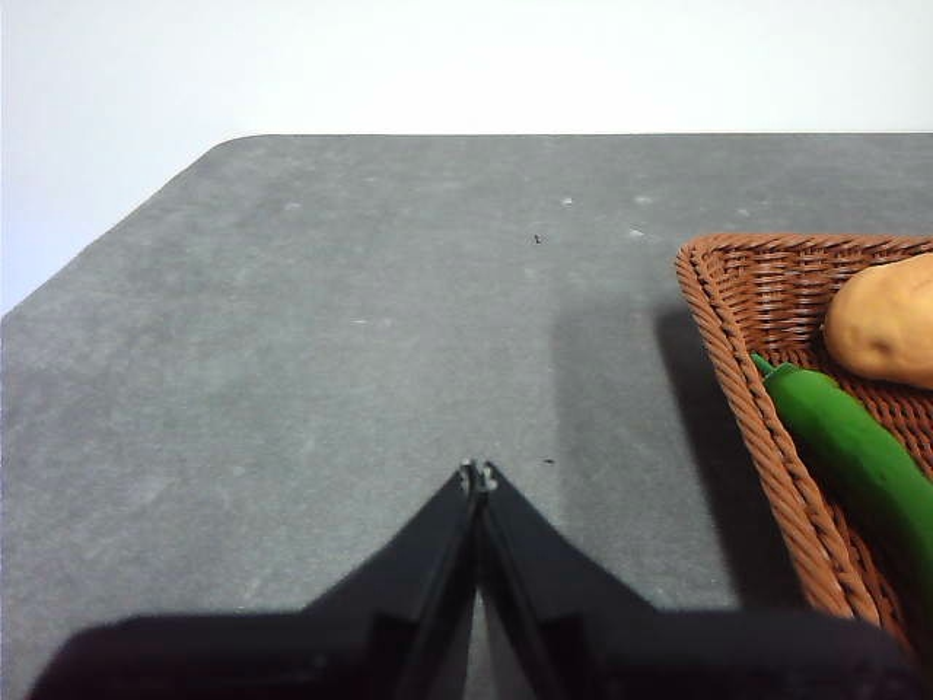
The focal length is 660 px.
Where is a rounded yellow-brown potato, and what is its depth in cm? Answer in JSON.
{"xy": [879, 317], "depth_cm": 30.5}
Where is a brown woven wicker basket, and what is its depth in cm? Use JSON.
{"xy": [760, 290], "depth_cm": 35.9}
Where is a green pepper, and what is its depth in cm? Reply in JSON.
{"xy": [860, 460], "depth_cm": 25.2}
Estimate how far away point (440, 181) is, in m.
0.61
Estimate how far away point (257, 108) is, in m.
0.71
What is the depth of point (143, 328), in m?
0.40
